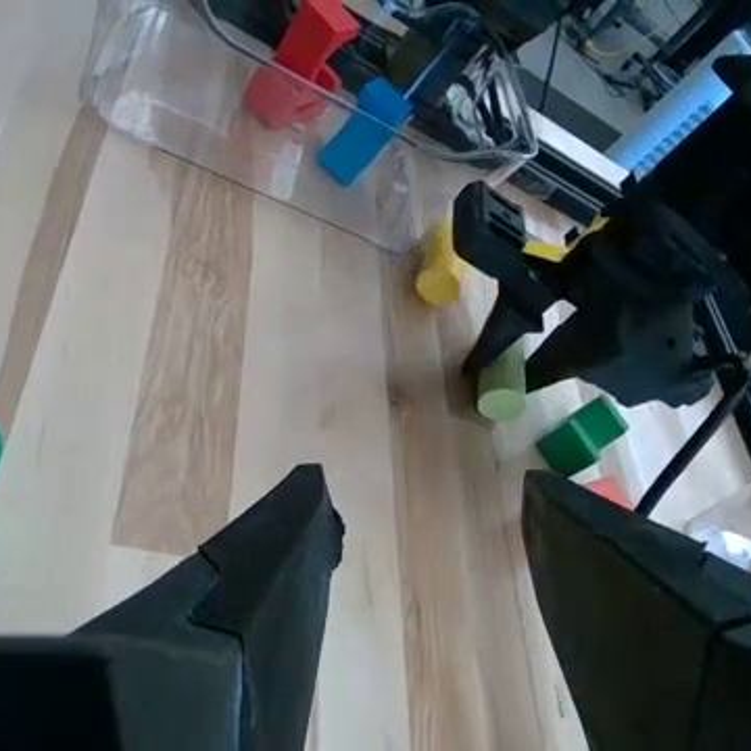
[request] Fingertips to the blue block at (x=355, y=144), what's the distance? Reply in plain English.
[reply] The fingertips are 38.5cm from the blue block at (x=355, y=144).
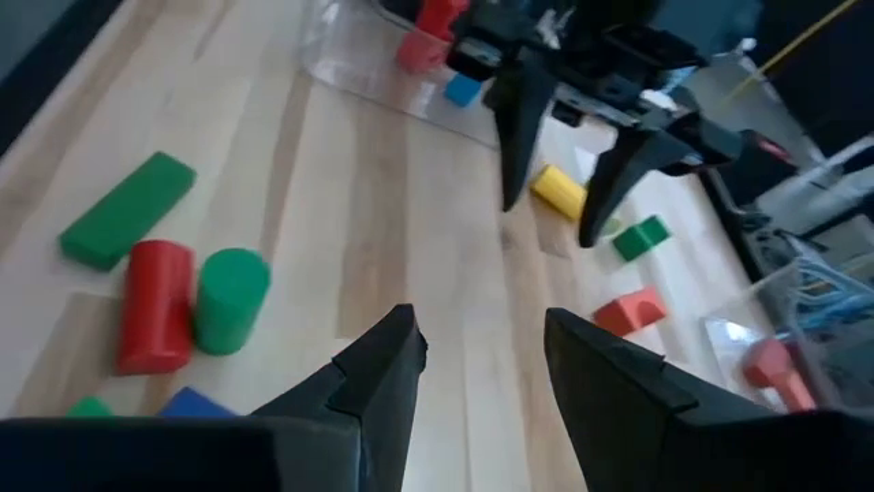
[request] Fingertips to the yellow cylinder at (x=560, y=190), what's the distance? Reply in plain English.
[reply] The fingertips are 35.0cm from the yellow cylinder at (x=560, y=190).
